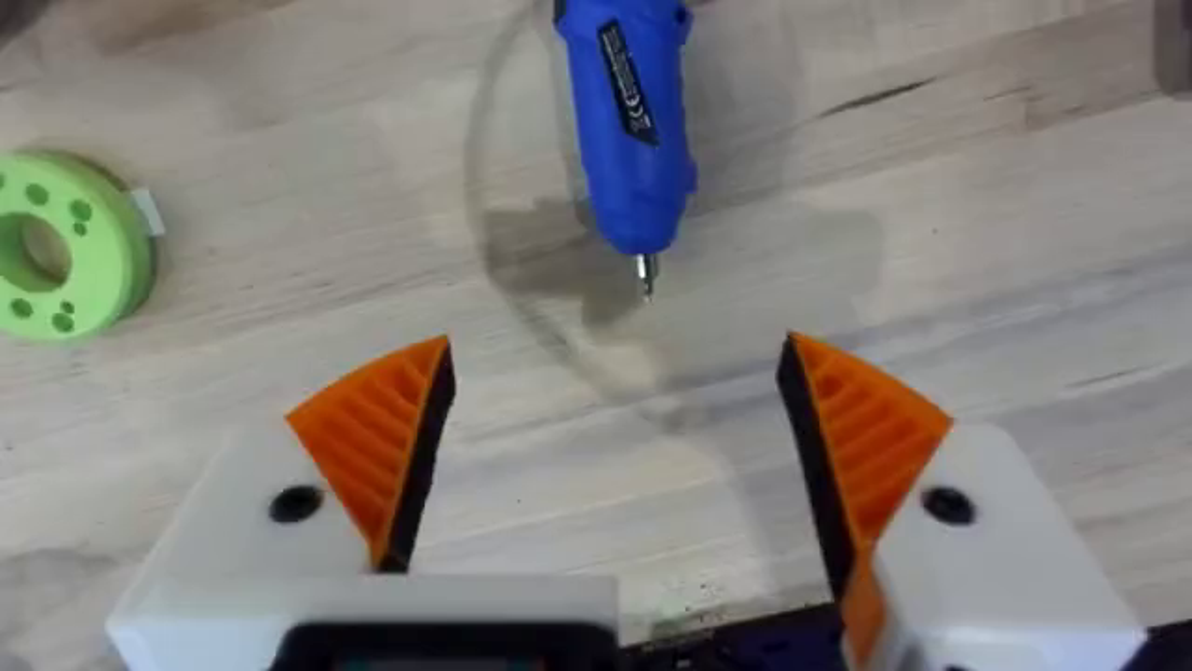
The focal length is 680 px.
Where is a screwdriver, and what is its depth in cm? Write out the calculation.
Location: (623, 36)
Edge pixels: (580, 151), (688, 147)
Apparent size = √((688 − 580)² + (151 − 147)²) = 108 px
True size ≈ 4.5 cm
Depth = focal length × true size / apparent size = 680 × 4.5 / 108 = 28.3 cm
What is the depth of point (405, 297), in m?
0.343
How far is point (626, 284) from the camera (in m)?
0.343
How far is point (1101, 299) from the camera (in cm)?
34.8
